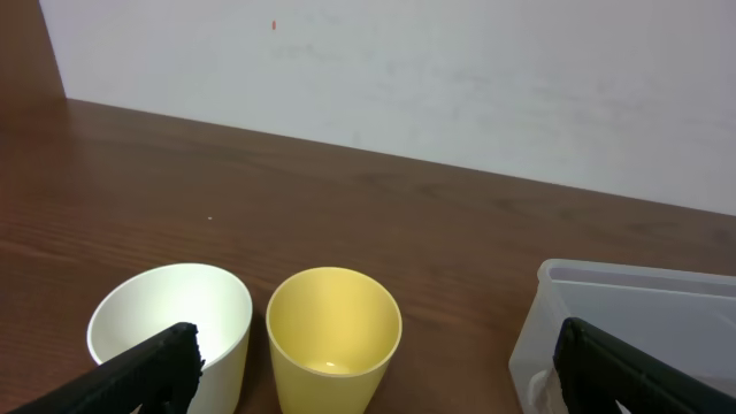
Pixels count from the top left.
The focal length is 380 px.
> In which lateral direction, left or right, does the container at (665, 309) sit relative to the gripper?
[1] left [2] right
[2] right
> Would you say the white cup at (188, 292) is left or right of the gripper?
[1] left [2] right
[1] left
> Is the yellow cup at (334, 315) less than 80 mm away from the gripper tips or not?
[1] Yes [2] No
[2] No
> How much approach distance remains between the fingertips and the white cup at (188, 292)?
[1] 66 mm [2] 110 mm
[2] 110 mm
